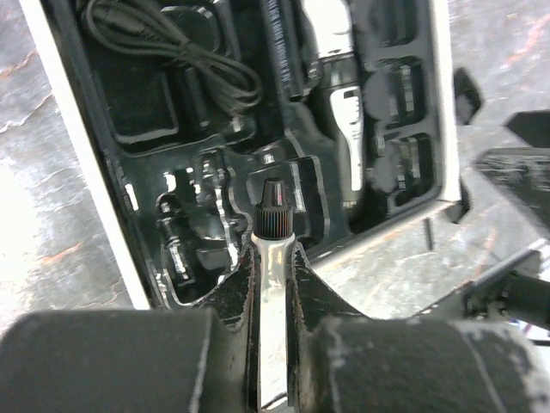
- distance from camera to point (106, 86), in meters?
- 0.190 m
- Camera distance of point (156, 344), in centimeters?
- 3.2 cm
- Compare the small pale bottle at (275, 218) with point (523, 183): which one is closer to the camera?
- the small pale bottle at (275, 218)
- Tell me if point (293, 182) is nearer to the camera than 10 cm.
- no
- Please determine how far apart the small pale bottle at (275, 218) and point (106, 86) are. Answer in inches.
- 5.4 in
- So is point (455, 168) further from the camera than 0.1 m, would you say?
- yes
